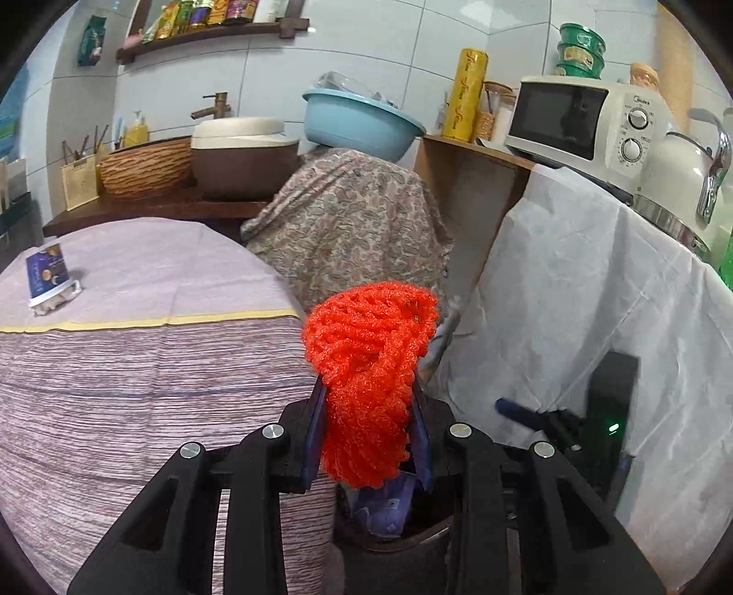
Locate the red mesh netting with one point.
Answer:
(367, 362)

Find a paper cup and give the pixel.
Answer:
(48, 279)

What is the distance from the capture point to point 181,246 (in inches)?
13.28

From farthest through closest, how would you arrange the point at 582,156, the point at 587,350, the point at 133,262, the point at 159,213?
1. the point at 159,213
2. the point at 582,156
3. the point at 587,350
4. the point at 133,262

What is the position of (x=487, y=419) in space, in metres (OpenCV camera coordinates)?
(0.241, 0.226, 0.498)

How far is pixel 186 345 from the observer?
0.21m

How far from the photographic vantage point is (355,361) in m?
0.12

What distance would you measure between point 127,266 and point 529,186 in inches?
27.37

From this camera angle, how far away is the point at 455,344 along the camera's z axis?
25.62 inches

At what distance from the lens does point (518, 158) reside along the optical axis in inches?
18.92

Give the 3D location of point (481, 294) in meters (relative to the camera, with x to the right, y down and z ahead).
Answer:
(0.241, -0.028, 0.563)

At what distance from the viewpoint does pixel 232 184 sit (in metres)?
0.50

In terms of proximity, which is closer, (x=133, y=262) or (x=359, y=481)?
(x=359, y=481)

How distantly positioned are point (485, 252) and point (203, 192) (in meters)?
0.86

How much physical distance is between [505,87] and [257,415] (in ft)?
3.30

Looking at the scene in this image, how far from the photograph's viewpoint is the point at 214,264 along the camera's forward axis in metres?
0.32

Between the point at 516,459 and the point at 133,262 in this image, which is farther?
the point at 133,262

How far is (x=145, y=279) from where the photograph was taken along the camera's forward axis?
266mm

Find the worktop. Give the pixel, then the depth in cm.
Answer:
[138,366], 18.0 cm

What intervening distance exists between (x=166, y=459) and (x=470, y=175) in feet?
3.74
